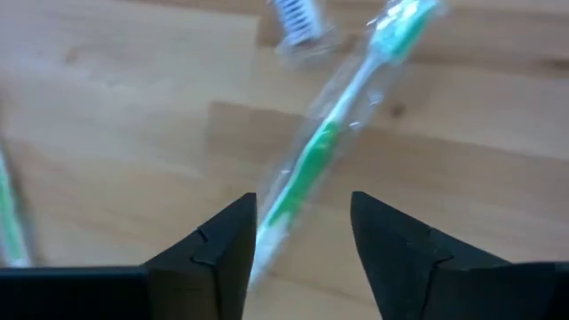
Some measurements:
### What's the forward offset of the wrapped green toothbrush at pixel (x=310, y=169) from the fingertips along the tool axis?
About 0.040 m along the axis.

